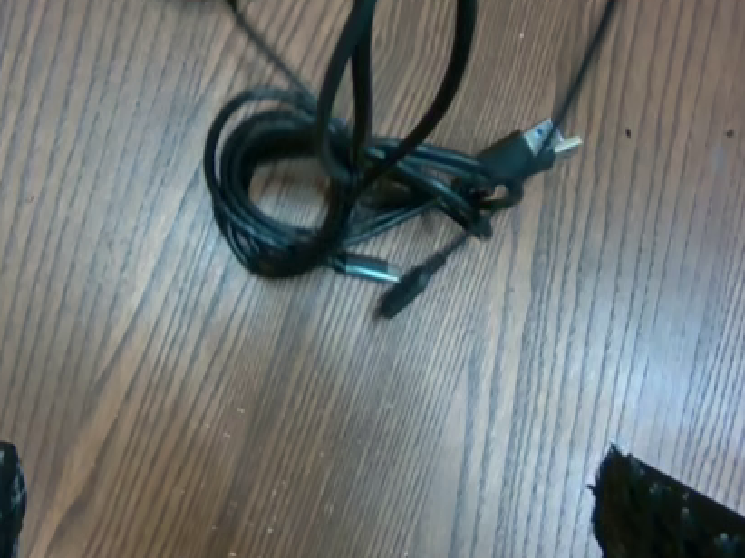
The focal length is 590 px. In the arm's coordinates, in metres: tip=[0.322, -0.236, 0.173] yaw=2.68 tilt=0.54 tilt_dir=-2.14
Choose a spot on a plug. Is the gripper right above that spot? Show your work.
Plug: at (524, 154)
Spot straight below the gripper: (290, 373)
Error right in the picture ≈ 0.112 m
Error up in the picture ≈ 0.106 m
Picture right, in the arm's axes = (cos(yaw), sin(yaw)) = (cos(2.68), sin(2.68)) = (-0.895, 0.445)
Picture up, in the arm's axes = (-sin(yaw), cos(yaw)) = (-0.445, -0.895)
Move = error right * picture right + error up * picture up = 0.112 * (-0.895, 0.445) + 0.106 * (-0.445, -0.895) = (-0.147, -0.045) m
Goal = tip + move = (0.322, -0.236) + (-0.147, -0.045) = (0.175, -0.281) m
Distance to move = sqrt((-0.147)^2 + (-0.045)^2) = 0.154 m
Lined up (within 0.02 m)? 0.154 >= 0.02, so no
